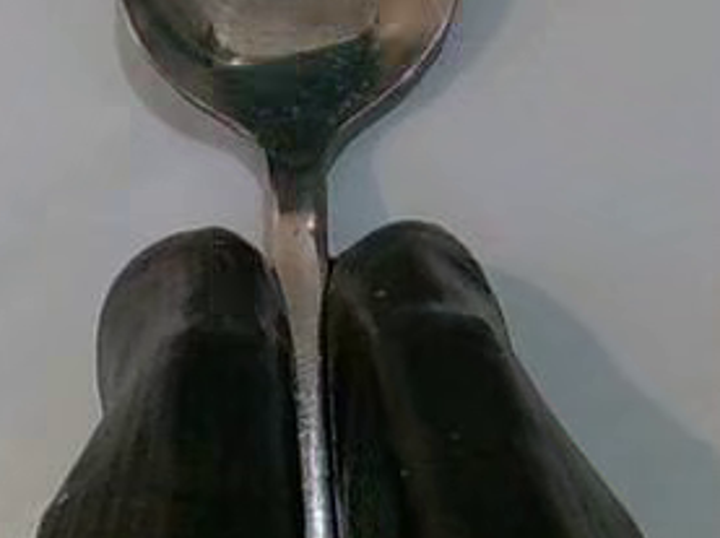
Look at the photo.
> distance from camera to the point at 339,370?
Looks like 8.5 centimeters.
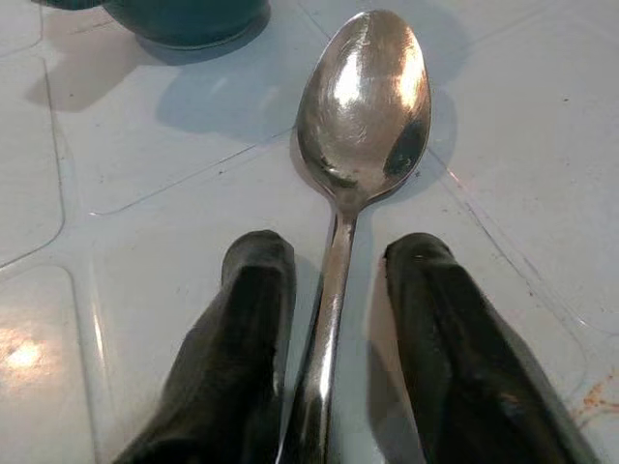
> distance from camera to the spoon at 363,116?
Looks like 11.6 centimeters.
